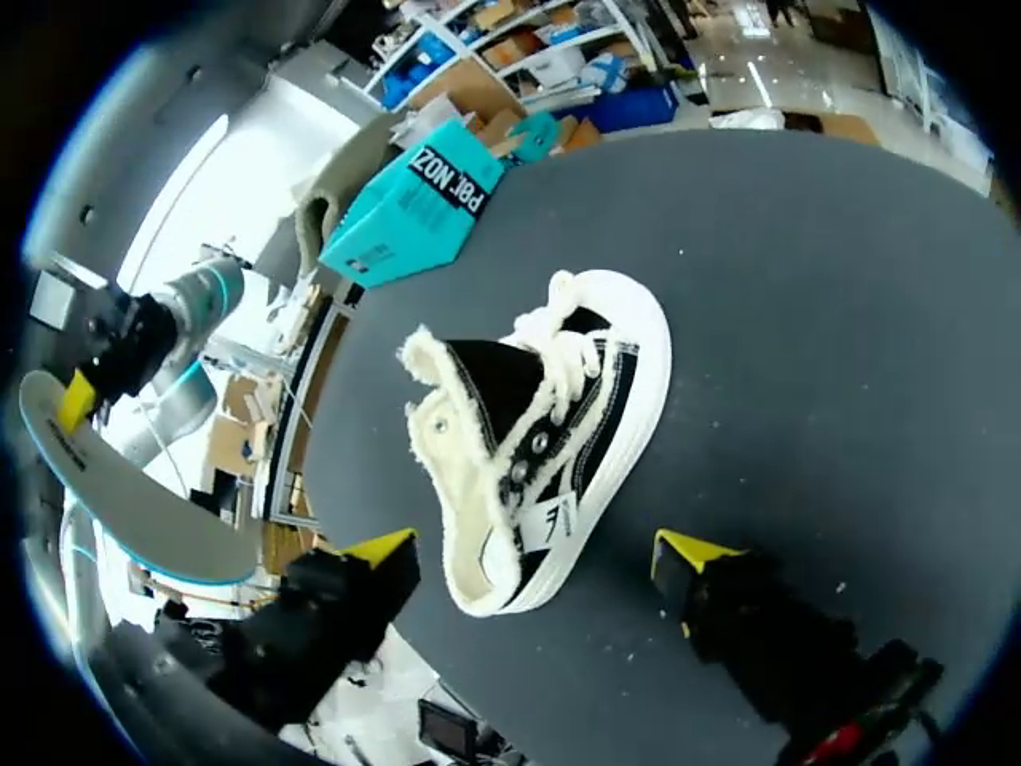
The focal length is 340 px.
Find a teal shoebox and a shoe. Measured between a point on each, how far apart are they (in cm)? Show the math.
Teal shoebox: pixel (409, 222), depth ≈ 38.2 cm
Shoe: pixel (533, 426), depth ≈ 15.9 cm
Gap in the image plane ≈ 31.0 cm
Depth gap = 38.2 - 15.9 = 22.3 cm
Distance = sqrt(gap in the image plane^2 + depth gap^2) = sqrt(31.0^2 + 22.3^2) = 38.2 cm
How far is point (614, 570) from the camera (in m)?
0.198
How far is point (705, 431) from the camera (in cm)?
19.3
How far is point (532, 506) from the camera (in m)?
0.171
